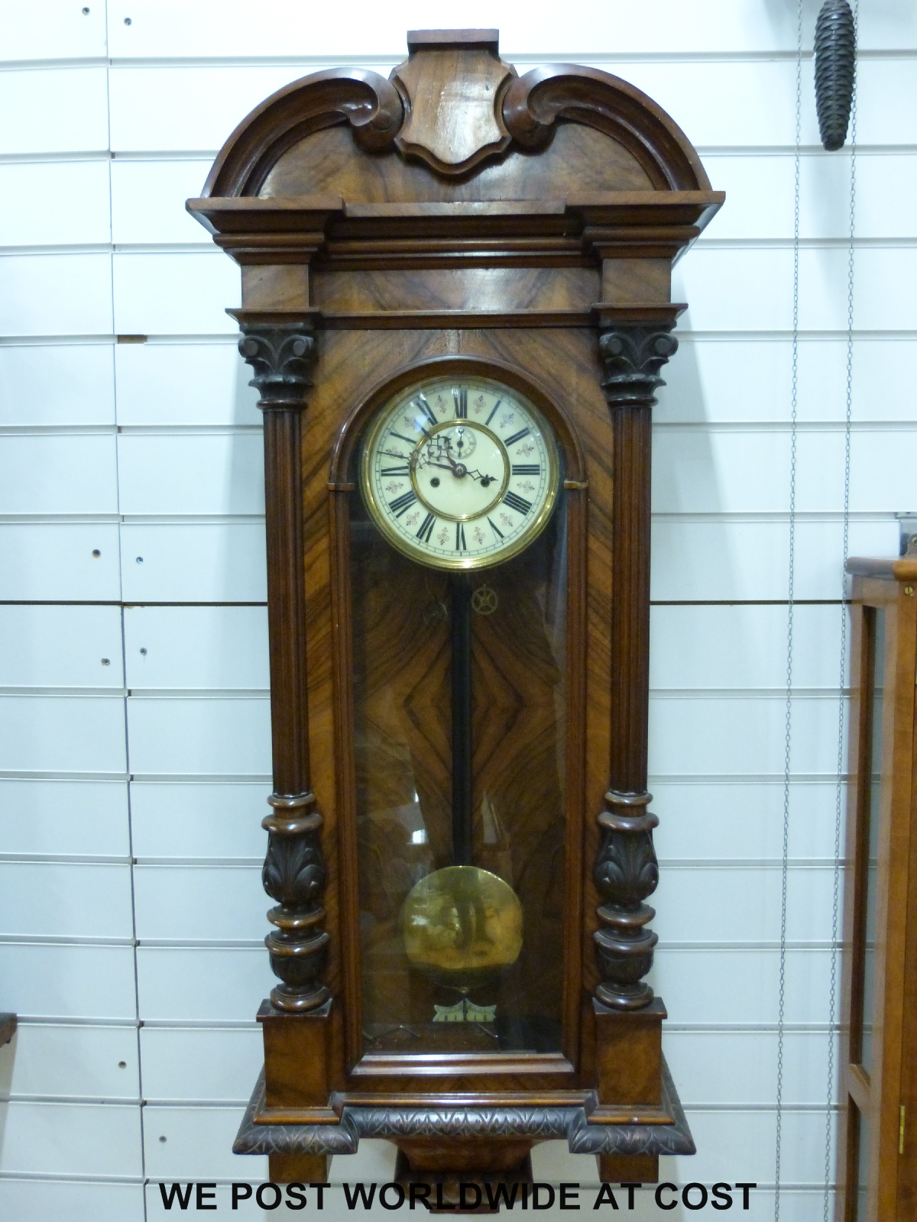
<question>The metal chain at pixel (840, 676) closer than 2.9m to the lens?</question>
<answer>yes</answer>
<question>Estimate depth: the spot at pixel (740, 758). No need to be exact. Use a full sentence.</question>
<answer>The camera sees the spot at pixel (740, 758) at a depth of 1.38m.</answer>
<question>depth of the pendulum rod at pixel (460, 720)
No need to be exact. Use a full sentence.</question>
<answer>The pendulum rod at pixel (460, 720) appears at a camera distance of 1.19m.</answer>
<question>For the spot at pixel (723, 512) and the turned column at pixel (287, 675), whose distance to the camera is larger? Use a full sentence.</question>
<answer>Seen from the camera, of the spot at pixel (723, 512) and the turned column at pixel (287, 675) the further one is the spot at pixel (723, 512).</answer>
<question>Estimate the distance from the camera to the walnut clock case at pixel (462, 604). No need to be exact. Use a full sentence.</question>
<answer>The depth of the walnut clock case at pixel (462, 604) is 1.17m.</answer>
<question>From where this photo was taken, how far away is the spot at pixel (322, 703)? No need to be exact. Use a full sentence.</question>
<answer>Seen from the camera, the spot at pixel (322, 703) lies at a depth of 1.13m.</answer>
<question>Tell me how far into the scene the spot at pixel (613, 794) sits, measured from the camera. No need to be exact. Use a full sentence.</question>
<answer>In this image, the depth of the spot at pixel (613, 794) is roughly 1.12m.</answer>
